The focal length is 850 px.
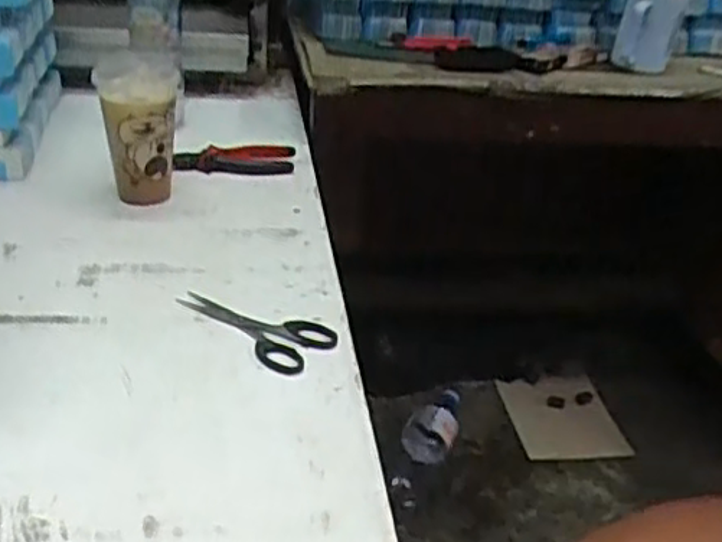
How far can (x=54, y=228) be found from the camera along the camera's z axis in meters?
0.868

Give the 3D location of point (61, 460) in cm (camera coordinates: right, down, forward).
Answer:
(-20.7, 13.1, 57.7)

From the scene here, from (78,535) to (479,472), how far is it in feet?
3.542

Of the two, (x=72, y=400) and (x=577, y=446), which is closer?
(x=72, y=400)

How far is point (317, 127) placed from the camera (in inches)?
43.81

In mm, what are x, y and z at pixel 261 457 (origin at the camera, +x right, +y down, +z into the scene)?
(-70, 132, 596)

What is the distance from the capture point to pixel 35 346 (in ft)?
2.255

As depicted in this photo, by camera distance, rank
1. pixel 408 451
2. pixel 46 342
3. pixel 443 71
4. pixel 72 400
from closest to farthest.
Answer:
pixel 72 400, pixel 46 342, pixel 443 71, pixel 408 451

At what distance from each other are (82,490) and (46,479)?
27 millimetres

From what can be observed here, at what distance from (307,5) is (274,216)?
55.2 cm

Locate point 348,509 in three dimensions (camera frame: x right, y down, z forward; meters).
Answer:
(-0.008, 0.155, 0.549)

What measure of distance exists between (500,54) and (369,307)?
54.0 centimetres

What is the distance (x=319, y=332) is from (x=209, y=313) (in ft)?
0.336

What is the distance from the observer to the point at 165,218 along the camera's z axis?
88.3 centimetres

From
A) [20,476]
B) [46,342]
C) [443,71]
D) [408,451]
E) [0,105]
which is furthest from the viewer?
[408,451]

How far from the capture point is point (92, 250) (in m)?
0.818

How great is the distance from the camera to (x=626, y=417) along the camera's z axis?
165.6cm

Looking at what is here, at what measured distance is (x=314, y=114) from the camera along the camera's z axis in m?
1.093

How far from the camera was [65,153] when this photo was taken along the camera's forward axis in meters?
1.029

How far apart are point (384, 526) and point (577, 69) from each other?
0.805 meters

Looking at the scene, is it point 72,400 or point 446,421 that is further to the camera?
point 446,421

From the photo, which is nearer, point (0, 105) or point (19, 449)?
point (19, 449)

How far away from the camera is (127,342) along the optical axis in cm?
69.7
